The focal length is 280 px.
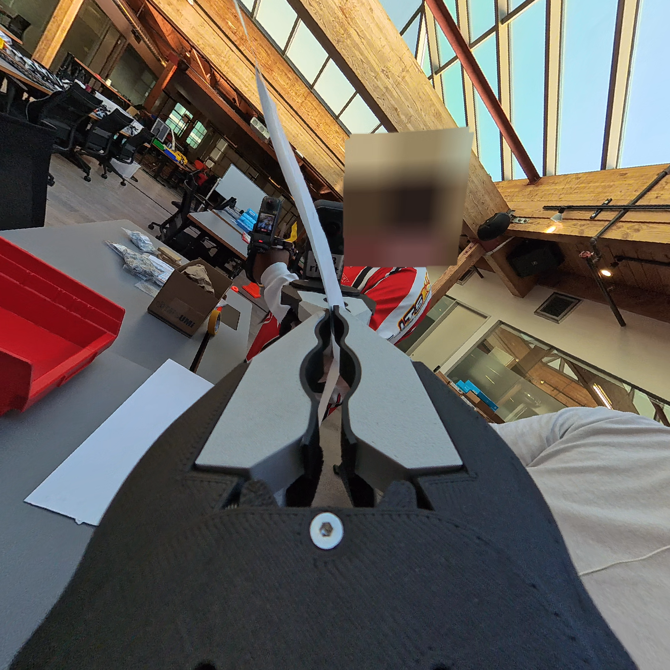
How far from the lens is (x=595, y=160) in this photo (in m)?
3.426

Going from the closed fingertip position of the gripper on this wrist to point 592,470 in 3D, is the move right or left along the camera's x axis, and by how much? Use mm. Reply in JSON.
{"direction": "right", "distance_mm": 304}

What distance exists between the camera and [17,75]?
234.2 cm

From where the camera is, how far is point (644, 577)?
0.774 ft

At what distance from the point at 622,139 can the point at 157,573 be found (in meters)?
4.951

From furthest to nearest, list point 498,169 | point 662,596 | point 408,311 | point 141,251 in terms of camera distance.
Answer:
point 498,169
point 141,251
point 408,311
point 662,596

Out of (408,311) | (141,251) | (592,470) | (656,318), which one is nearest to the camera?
(592,470)

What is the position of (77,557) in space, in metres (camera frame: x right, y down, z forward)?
(-0.270, 0.233, 0.295)

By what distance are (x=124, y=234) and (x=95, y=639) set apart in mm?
1631

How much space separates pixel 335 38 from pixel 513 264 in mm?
3512

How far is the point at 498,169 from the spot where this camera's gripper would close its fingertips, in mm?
6174

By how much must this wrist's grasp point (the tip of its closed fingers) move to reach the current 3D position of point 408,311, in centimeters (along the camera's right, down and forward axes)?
(19.3, -4.9, 58.8)

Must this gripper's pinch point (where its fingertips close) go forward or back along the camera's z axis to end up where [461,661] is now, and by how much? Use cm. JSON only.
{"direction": "back", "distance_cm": 11.5}

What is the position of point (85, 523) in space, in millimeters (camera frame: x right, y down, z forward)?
(-284, 216, 321)

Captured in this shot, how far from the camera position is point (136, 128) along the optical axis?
4.277m

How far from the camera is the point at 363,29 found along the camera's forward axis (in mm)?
2782

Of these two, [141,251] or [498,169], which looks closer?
[141,251]

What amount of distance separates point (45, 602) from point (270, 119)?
0.435m

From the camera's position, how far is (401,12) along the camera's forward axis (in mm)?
4484

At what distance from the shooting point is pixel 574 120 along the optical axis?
11.361ft

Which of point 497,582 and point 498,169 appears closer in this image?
point 497,582

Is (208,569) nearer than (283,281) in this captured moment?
Yes

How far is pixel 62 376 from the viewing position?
1.277 ft

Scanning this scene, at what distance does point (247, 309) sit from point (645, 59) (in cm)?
443.7

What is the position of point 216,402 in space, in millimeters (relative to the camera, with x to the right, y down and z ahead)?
(-34, 20, 81)

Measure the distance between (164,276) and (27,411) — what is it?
925 millimetres

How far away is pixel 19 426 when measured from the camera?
35.0cm
